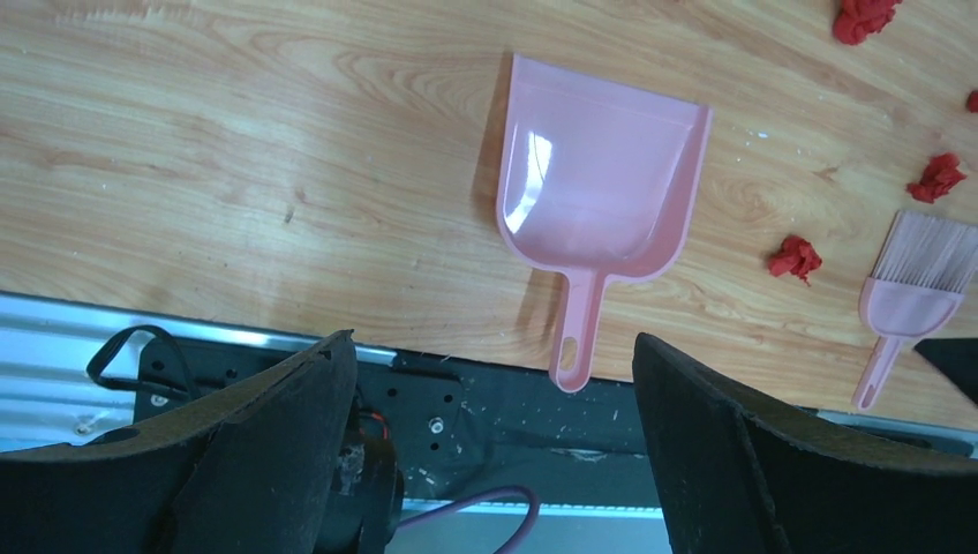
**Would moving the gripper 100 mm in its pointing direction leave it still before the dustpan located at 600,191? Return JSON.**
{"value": true}

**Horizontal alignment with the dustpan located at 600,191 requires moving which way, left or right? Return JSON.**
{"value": "right"}

